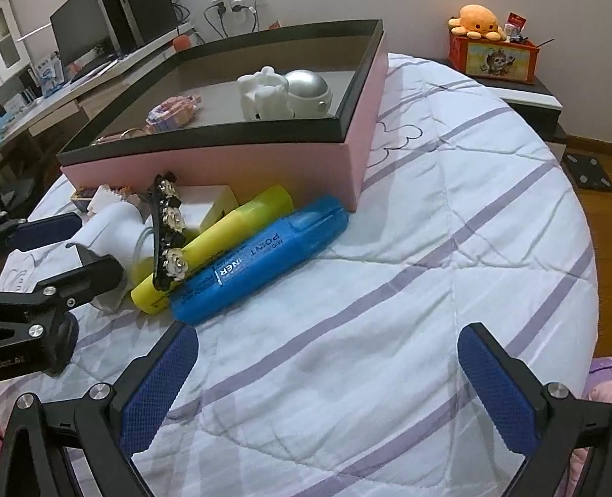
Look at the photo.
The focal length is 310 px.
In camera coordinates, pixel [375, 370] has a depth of 116 millimetres.
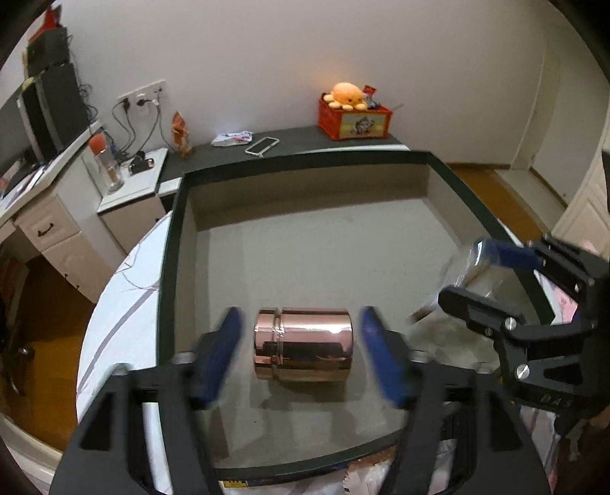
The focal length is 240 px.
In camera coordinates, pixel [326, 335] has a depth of 113 millimetres.
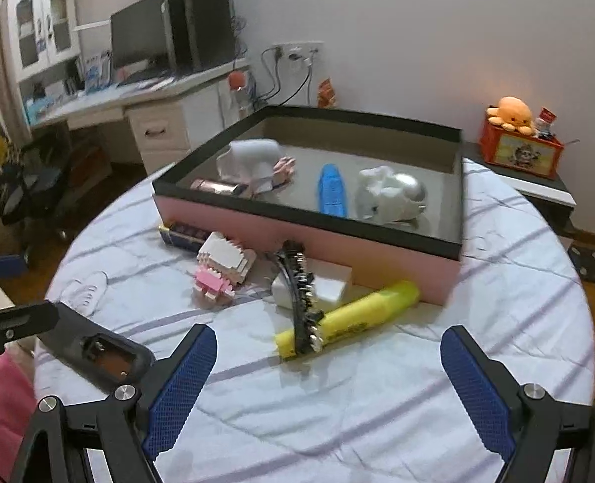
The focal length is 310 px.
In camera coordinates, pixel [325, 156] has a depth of 398 millimetres.
